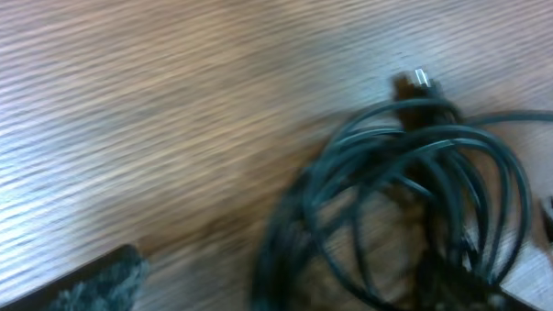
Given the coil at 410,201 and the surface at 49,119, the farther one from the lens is the coil at 410,201.
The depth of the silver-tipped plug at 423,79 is 12.9 cm.
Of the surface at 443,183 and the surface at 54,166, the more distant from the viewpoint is the surface at 443,183.
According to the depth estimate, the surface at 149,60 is 9.9 cm from the camera.
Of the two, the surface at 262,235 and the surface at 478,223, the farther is the surface at 478,223.
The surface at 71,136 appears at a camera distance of 9.3 cm.
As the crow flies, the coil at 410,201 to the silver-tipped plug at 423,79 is 5.4 cm.
